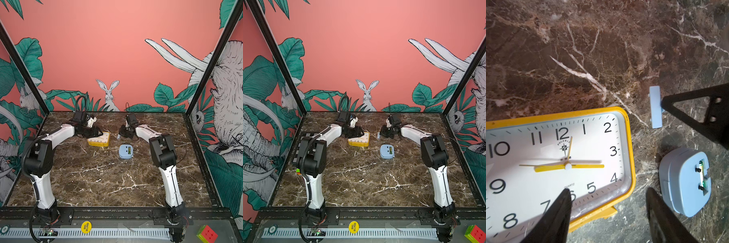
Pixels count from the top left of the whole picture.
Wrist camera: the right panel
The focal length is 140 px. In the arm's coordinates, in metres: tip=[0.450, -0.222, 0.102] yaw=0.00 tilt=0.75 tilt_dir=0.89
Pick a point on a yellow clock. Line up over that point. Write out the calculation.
Yellow clock: at (542, 164)
Where the gripper would land: (581, 174)
Error right in the image ≈ -0.037 m
Error up in the image ≈ 0.013 m
Image right, in the arm's axes = (cos(yaw), sin(yaw)) = (cos(0.00), sin(0.00)) = (1.000, 0.000)
Image up, in the arm's axes = (-sin(yaw), cos(yaw)) = (0.000, 1.000)
Move = error right · image right + error up · image up = -0.037 · (1.000, 0.000) + 0.013 · (0.000, 1.000) = (-0.037, 0.013) m
New position = tip + move = (0.450, -0.222) + (-0.037, 0.013) = (0.413, -0.209) m
Distance to move = √((-0.037)² + 0.013²) = 0.039 m
Lined up to begin with (within 0.02 m)? 0.039 ≥ 0.02, so no
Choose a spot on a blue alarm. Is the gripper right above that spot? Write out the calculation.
Blue alarm: at (683, 185)
Where the gripper would land: (581, 174)
Error right in the image ≈ 0.159 m
Error up in the image ≈ -0.036 m
Image right, in the arm's axes = (cos(yaw), sin(yaw)) = (cos(0.00), sin(0.00)) = (1.000, 0.000)
Image up, in the arm's axes = (-sin(yaw), cos(yaw)) = (0.000, 1.000)
Move = error right · image right + error up · image up = 0.159 · (1.000, 0.000) + (-0.036) · (0.000, 1.000) = (0.159, -0.036) m
New position = tip + move = (0.450, -0.222) + (0.159, -0.036) = (0.609, -0.258) m
Distance to move = √(0.159² + (-0.036)²) = 0.163 m
Lined up (within 0.02 m)? 0.163 ≥ 0.02, so no
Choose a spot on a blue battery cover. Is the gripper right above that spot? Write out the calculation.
Blue battery cover: at (655, 106)
Where the gripper would land: (581, 174)
Error right in the image ≈ 0.109 m
Error up in the image ≈ 0.073 m
Image right, in the arm's axes = (cos(yaw), sin(yaw)) = (cos(0.00), sin(0.00)) = (1.000, 0.000)
Image up, in the arm's axes = (-sin(yaw), cos(yaw)) = (0.000, 1.000)
Move = error right · image right + error up · image up = 0.109 · (1.000, 0.000) + 0.073 · (0.000, 1.000) = (0.109, 0.073) m
New position = tip + move = (0.450, -0.222) + (0.109, 0.073) = (0.559, -0.149) m
Distance to move = √(0.109² + 0.073²) = 0.131 m
Lined up (within 0.02 m)? 0.131 ≥ 0.02, so no
